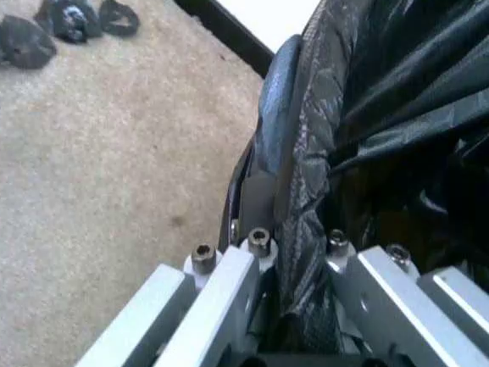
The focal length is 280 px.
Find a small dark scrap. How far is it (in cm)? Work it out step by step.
Position in the image: (119, 21)
Endpoints: (110, 33), (126, 5)
Size in pixels = sqrt((126 - 110)**2 + (33 - 5)**2) = 32 px
True size ~ 5.6 cm
Distance = focal length * true size / size in pixels = 280 * 5.6 / 32 = 49.0 cm
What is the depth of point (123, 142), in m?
0.391
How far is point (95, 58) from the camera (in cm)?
41.2
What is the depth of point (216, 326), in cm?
6.4
